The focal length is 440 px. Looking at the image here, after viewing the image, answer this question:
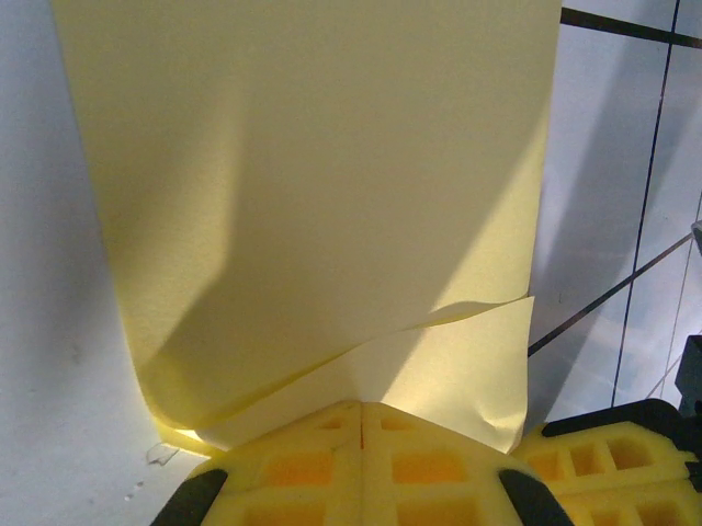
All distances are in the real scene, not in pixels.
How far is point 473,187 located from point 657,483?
0.09 m

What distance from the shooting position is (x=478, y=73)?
9.7 cm

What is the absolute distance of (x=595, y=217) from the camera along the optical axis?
15.7 cm

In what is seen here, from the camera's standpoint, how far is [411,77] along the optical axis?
0.08 metres

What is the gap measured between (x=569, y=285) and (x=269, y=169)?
0.13m

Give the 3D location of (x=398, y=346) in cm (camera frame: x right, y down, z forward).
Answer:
(1.1, 1.8, 9.7)

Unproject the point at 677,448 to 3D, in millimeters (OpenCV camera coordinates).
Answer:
(91, 51, 119)

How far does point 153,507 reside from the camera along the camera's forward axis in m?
0.07

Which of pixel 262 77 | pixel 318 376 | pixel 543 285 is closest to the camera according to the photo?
pixel 262 77

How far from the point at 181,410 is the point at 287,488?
0.070 ft

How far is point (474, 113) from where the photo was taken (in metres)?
0.10

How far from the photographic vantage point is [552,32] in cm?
11.2

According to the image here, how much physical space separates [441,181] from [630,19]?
4.14 inches

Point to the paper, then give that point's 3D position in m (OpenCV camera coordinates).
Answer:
(318, 186), at (-0.005, -0.014, 0.076)

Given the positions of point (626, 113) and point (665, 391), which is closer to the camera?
point (626, 113)

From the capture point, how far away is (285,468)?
2.83 inches

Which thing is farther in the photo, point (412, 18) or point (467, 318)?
point (467, 318)

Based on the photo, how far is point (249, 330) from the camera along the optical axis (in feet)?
0.24
